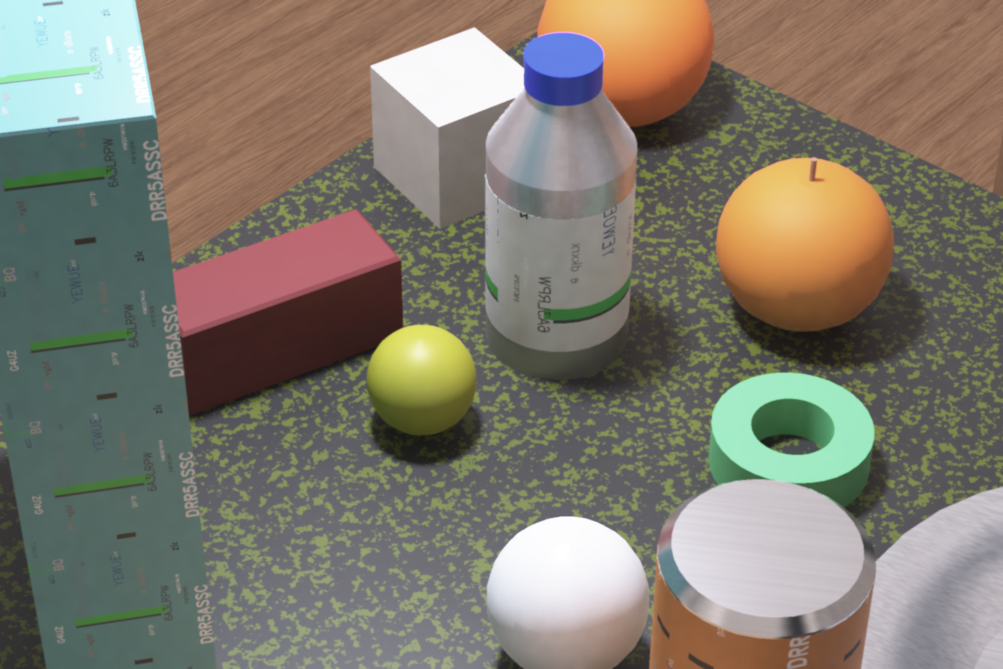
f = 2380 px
nearer the camera? the bottle at pixel <559, 217> or pixel <151, 315>
Pixel <151, 315> is the nearer one.
What depth does the camera see the block at pixel <285, 308> at in mm?
About 931 millimetres from the camera.
The ball at pixel <567, 596> is how far from the camera in mm?
The depth is 800 millimetres.
Along the viewing direction, how far away is pixel <183, 441> in mm?
The camera is 688 millimetres from pixel <183, 441>.
